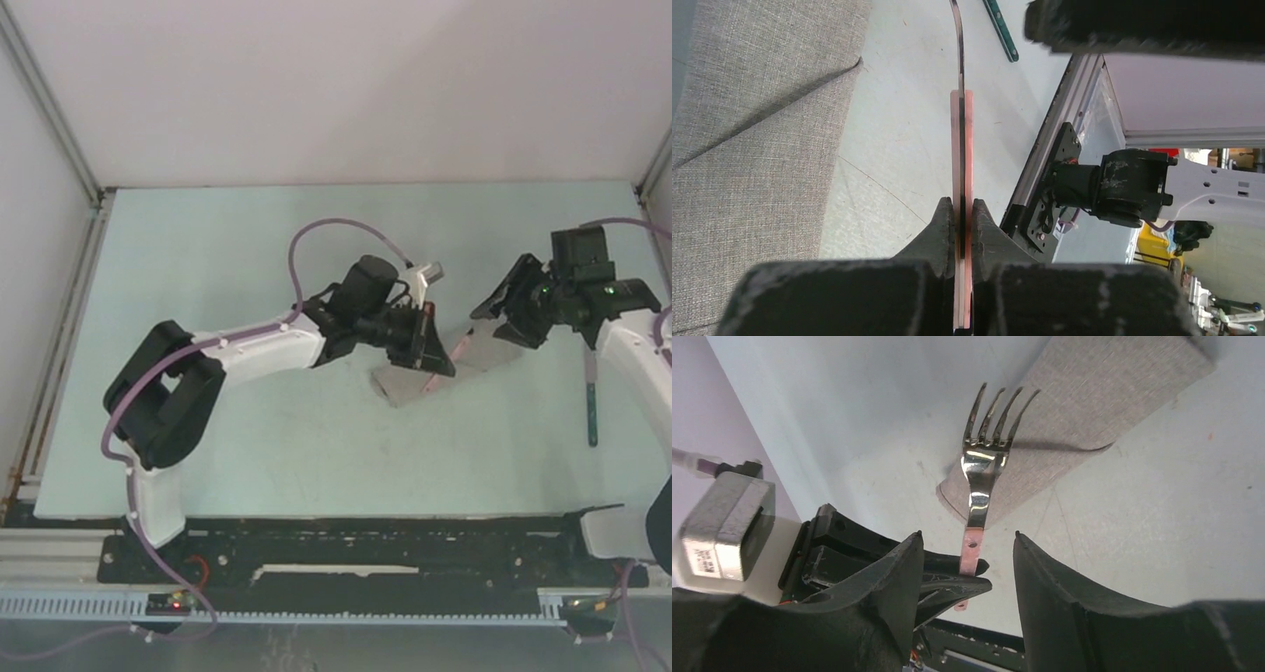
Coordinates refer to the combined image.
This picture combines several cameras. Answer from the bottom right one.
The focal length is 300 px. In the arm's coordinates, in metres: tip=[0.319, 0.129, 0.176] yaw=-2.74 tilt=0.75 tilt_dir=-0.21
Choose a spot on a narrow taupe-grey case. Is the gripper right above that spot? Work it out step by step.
Narrow taupe-grey case: pixel (1084, 399)
Spot straight below the gripper: (1071, 460)
Error right in the picture ~ 0.002 m
Error up in the picture ~ 0.048 m
Picture right, in the arm's axes = (cos(yaw), sin(yaw)) = (cos(-2.74), sin(-2.74)) = (-0.920, -0.391)
Picture up, in the arm's axes = (-sin(yaw), cos(yaw)) = (0.391, -0.920)
Move = error right * picture right + error up * picture up = 0.002 * (-0.920, -0.391) + 0.048 * (0.391, -0.920) = (0.017, -0.045) m
New position = tip + move = (0.319, 0.129) + (0.017, -0.045) = (0.336, 0.084) m
Distance to move = sqrt(0.017**2 + (-0.045)**2) = 0.048 m
Lined up (within 0.02 m)? 0.048 >= 0.02, so no
